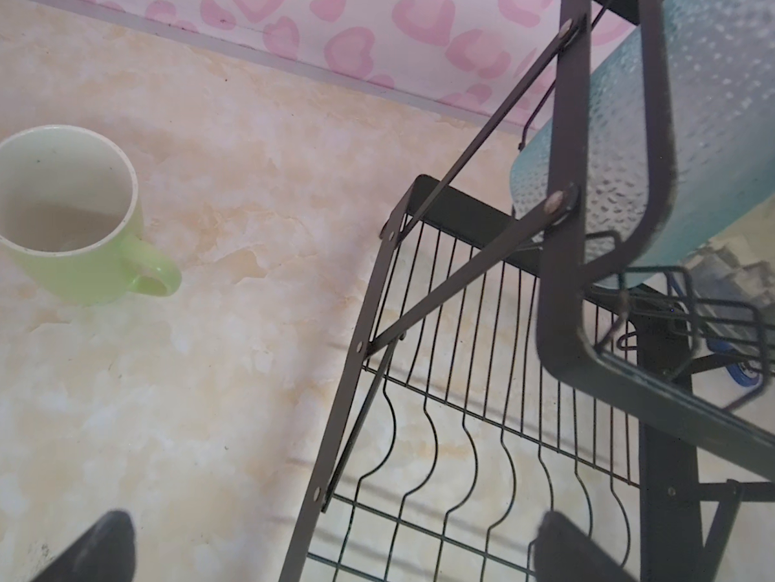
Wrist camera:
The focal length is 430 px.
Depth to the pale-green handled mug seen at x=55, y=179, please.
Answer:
288 mm.
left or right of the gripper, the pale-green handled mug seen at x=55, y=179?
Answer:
Left.
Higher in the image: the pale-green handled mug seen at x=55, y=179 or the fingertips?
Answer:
The pale-green handled mug seen at x=55, y=179.
